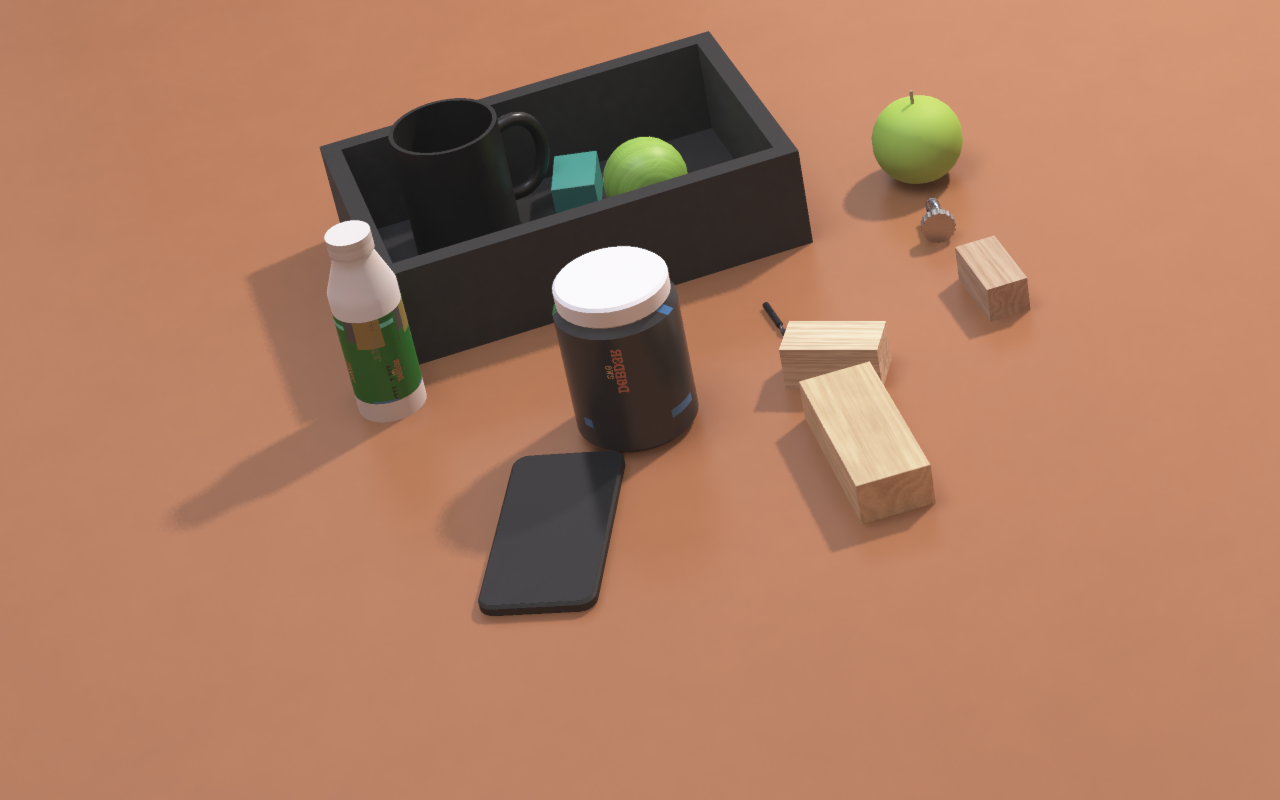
The point at x=142, y=525 sits 1.82 m from the camera.
Relative to the camera, the bottle at x=372, y=326 sits at a depth of 1.83 m.
The Euclidean distance from the jar at x=624, y=349 to the mug at x=460, y=170 measures 0.27 m.
The direct distance between the point at x=649, y=182 and the bottle at x=372, y=326 works out to 0.26 m.
From the lens, the phone at x=553, y=534 is about 1.73 m away.
The range from the camera to the jar at x=624, y=349 is 1.74 m.
The camera sees the point at x=1257, y=358 at a depth of 1.77 m.
The range from the camera to the mug at x=460, y=170 is 1.96 m.
